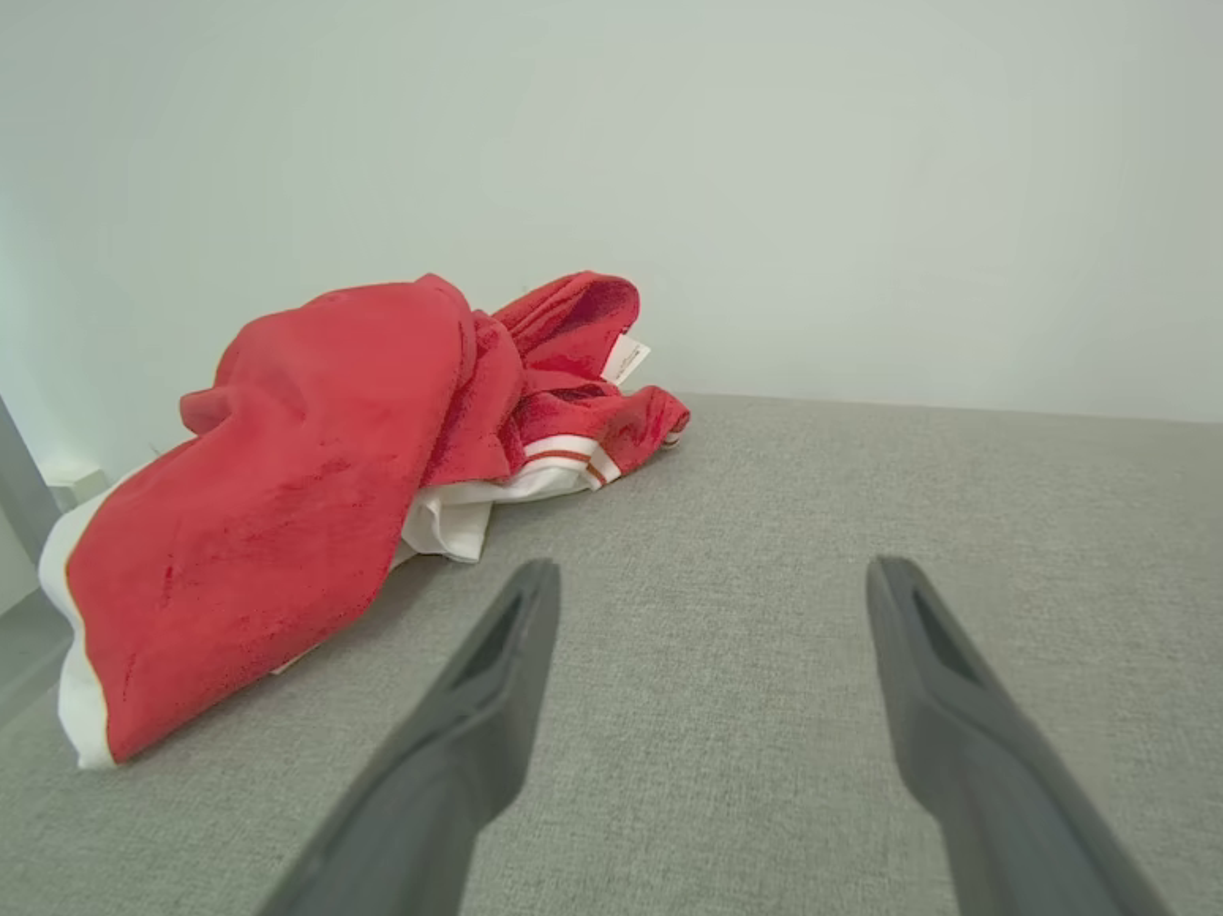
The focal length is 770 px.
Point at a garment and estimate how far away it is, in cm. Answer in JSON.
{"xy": [398, 409], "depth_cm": 30.2}
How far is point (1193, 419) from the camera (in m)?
0.63
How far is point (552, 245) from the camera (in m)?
0.66
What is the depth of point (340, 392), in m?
0.30
